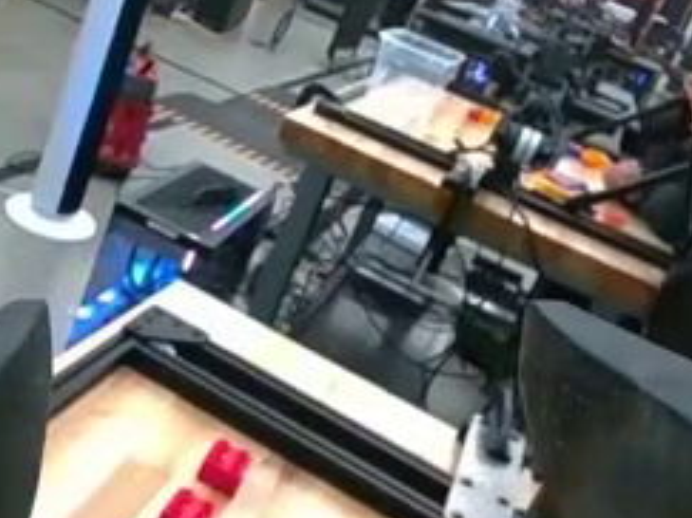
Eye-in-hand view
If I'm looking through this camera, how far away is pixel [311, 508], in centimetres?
It's roughly 71.9 cm from the lens.
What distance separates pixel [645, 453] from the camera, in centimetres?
Looks like 8.7 cm.
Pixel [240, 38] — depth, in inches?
Close to 213.9 in.
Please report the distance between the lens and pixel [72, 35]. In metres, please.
It's 5.052 m away.
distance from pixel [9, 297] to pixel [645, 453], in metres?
My estimate is 2.610 m.
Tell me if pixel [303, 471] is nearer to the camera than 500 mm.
no
